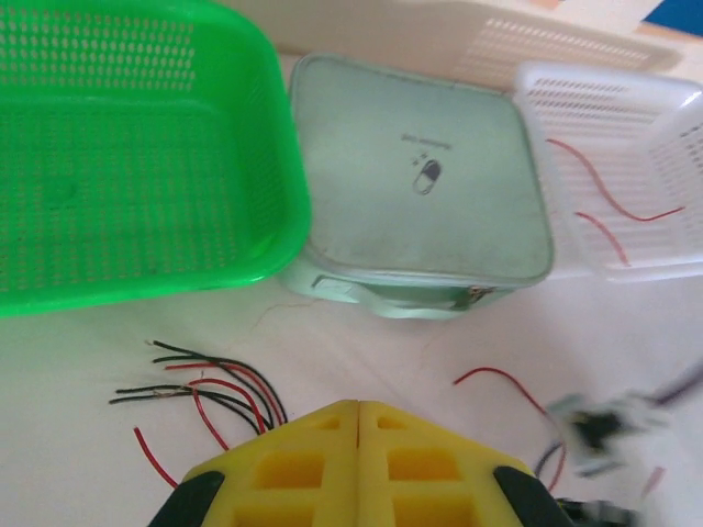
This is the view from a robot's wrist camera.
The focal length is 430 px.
Comparing the spot at pixel (609, 209) and the spot at pixel (133, 83), the smaller distance from the camera belongs to the spot at pixel (133, 83).
Comparing the spot at pixel (491, 15) and the spot at pixel (477, 205), the smaller distance from the camera belongs to the spot at pixel (477, 205).
Comparing the spot at pixel (471, 424) and the spot at pixel (680, 157), the smaller distance from the camera belongs to the spot at pixel (471, 424).
